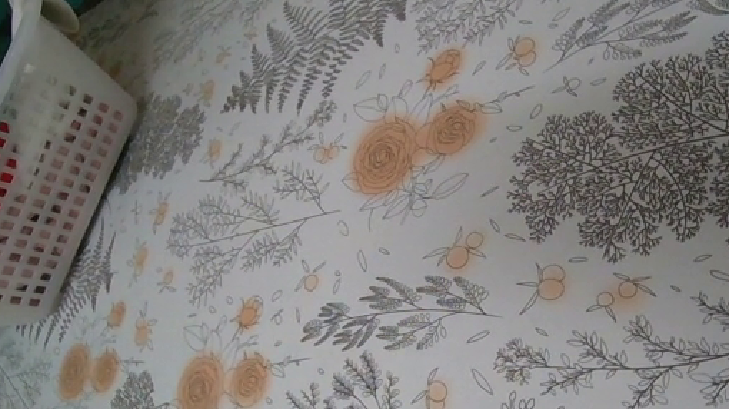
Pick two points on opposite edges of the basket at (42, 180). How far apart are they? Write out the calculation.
Physical size ≈ 24.4 cm
Edge pixels: (21, 324), (71, 6)
Size in pixels = sqrt((71 - 21)^2 + (324 - 6)^2) = 322 px
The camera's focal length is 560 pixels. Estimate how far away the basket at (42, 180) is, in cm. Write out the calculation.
Distance = focal length * physical size / size in pixels = 560 * 24.4 / 322 = 42.4 cm
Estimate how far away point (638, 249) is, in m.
0.213
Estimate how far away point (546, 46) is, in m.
0.262
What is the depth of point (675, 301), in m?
0.201
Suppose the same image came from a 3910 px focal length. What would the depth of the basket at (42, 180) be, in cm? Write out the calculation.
Distance = focal length * physical size / size in pixels = 3910 * 24.4 / 322 = 296.3 cm
